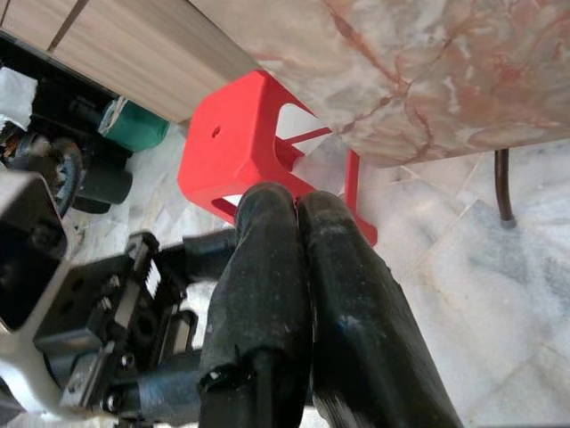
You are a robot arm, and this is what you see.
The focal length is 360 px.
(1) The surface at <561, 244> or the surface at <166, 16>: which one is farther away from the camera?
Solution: surface at <166, 16>
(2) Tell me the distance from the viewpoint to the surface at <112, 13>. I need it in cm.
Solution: 110.9
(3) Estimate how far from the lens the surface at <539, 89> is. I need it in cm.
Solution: 38.8
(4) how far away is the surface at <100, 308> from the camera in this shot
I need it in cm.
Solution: 12.6
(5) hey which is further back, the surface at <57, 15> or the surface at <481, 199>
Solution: surface at <57, 15>
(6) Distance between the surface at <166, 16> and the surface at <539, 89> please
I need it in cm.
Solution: 113.4
